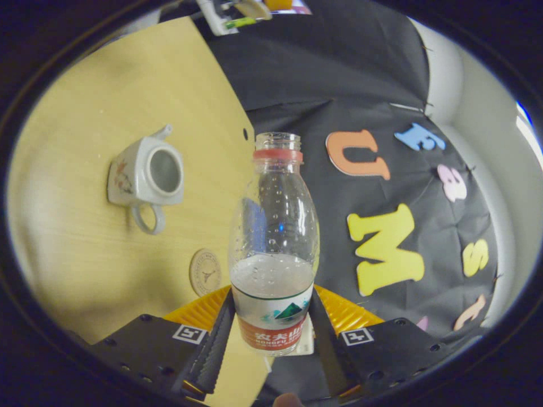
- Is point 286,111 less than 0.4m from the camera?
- nope
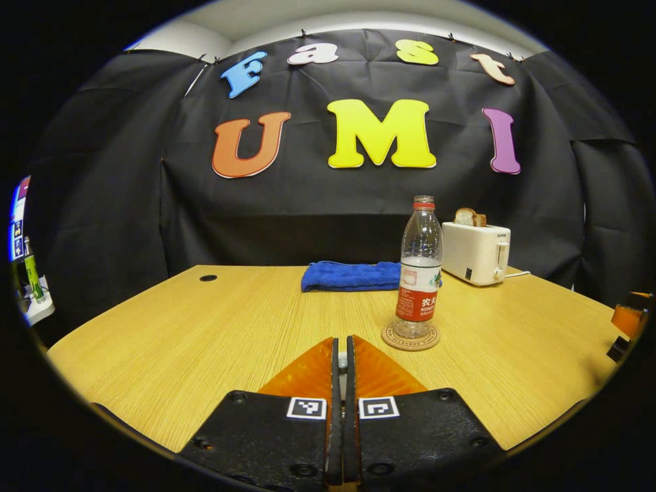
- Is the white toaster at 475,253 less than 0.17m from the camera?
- nope
